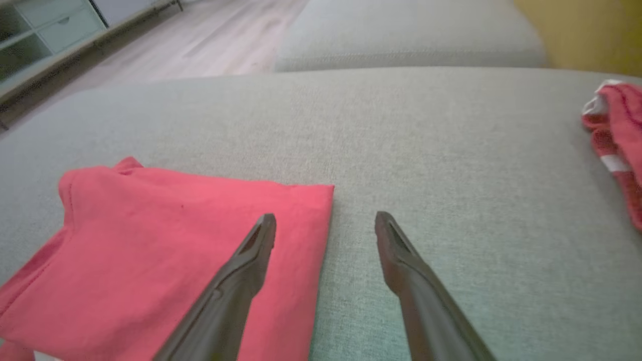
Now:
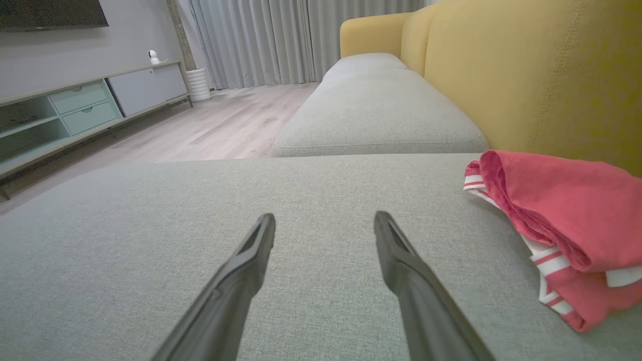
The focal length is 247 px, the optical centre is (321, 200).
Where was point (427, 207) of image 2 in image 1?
[481, 148]
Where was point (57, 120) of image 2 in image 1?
[34, 36]
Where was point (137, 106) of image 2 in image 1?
[118, 13]
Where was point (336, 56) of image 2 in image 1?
out of view
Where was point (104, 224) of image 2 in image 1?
[79, 166]
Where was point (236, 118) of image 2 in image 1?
[233, 22]
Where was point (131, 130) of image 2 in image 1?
[119, 42]
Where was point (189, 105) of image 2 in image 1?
[179, 8]
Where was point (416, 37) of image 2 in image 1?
out of view
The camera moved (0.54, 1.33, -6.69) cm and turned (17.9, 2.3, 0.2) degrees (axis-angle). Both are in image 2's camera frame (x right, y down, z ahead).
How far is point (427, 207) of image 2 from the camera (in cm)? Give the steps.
Match in image 1: (481, 148)
Lens distortion: small
Corrected for the turn = (481, 148) rotated by (-17.9, -2.3, -0.2) degrees = (465, 226)
Shift in x = 465 - 427 = 38 px
Pixels from centre = 465 - 321 = 144 px
Depth = (focal length * move right - pixels from centre * move ahead) / shift = (247 * 0.54 - 144 * (-6.69)) / 38 = (133.38 - (-963.36)) / 38 = 1096.74 / 38 = 28.9 cm
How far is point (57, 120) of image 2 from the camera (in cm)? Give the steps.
Match in image 1: (34, 36)
Lens distortion: too large to triangulate
Depth by eye: about 159.9 cm
